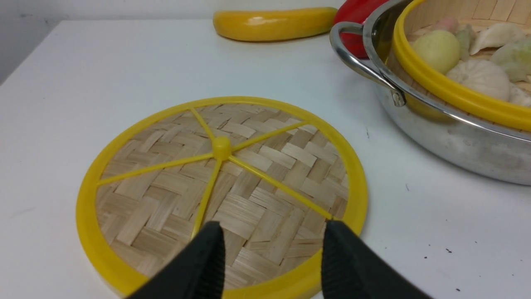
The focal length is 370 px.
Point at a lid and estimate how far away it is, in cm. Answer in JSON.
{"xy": [237, 161], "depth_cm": 28.1}
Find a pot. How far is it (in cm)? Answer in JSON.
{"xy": [487, 148], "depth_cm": 26.6}
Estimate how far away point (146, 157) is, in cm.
29.8
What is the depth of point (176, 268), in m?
0.09
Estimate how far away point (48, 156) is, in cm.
33.4
